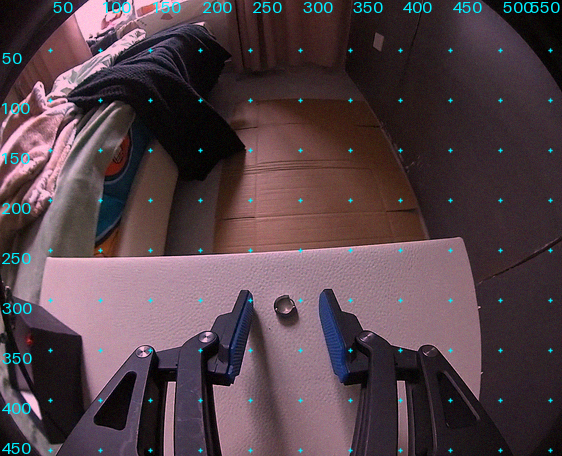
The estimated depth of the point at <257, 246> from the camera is 0.62 m.
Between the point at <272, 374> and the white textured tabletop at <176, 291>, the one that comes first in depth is the point at <272, 374>.
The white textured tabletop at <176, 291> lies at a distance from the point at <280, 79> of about 1.31 m.
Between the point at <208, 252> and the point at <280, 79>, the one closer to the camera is the point at <208, 252>.
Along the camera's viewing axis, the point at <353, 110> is 0.87 m out.
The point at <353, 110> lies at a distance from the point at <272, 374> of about 1.09 m.
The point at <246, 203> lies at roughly 0.68 m from the camera.
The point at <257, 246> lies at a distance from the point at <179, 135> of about 0.40 m.
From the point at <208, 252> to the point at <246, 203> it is 0.20 m.
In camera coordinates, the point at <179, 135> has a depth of 0.49 m.
